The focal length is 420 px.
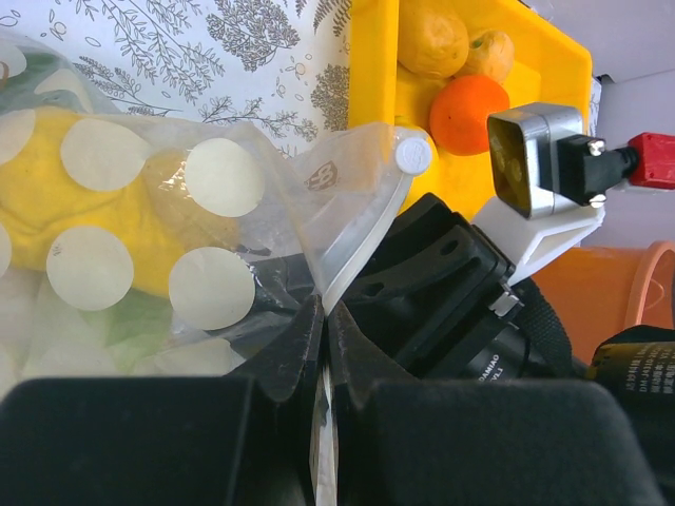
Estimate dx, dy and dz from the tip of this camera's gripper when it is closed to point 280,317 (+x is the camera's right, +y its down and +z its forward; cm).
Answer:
(-1.9, 0.7, 2.2)

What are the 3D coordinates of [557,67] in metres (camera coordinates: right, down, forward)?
(0.297, -0.246, 0.532)

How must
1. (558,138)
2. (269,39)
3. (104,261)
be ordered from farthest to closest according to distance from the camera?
1. (269,39)
2. (104,261)
3. (558,138)

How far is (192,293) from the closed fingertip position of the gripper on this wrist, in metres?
0.060

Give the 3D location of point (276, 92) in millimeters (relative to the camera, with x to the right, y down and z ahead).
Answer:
(-40, -127, 318)

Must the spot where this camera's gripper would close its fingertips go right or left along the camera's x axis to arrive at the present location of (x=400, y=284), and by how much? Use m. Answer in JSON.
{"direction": "right", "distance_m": 0.029}

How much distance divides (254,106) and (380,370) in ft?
0.893

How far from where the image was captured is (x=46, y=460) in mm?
29

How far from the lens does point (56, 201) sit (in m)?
0.173

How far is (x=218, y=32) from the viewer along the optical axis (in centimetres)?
28.6

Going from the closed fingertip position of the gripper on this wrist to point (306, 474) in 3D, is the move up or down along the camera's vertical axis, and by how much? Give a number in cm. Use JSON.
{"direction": "down", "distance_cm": 1.9}

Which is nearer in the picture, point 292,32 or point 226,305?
point 226,305

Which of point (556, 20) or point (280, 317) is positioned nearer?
point (280, 317)

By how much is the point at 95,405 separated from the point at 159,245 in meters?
0.158

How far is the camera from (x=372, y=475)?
38 mm

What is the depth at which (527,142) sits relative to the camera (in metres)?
0.155

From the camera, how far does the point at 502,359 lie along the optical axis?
0.179 meters

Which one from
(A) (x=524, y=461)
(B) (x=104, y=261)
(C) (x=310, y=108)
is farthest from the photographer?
(C) (x=310, y=108)

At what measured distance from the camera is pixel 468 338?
6.34 inches

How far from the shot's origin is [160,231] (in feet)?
0.586

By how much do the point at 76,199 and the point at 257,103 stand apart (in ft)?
0.565

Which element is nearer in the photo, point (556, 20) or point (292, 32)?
point (292, 32)

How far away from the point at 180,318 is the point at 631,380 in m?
0.181

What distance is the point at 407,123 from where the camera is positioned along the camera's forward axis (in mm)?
401

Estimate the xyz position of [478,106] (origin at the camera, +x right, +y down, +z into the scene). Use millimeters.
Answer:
(136, -137, 375)

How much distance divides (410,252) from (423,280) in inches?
1.71

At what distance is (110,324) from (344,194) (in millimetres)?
124
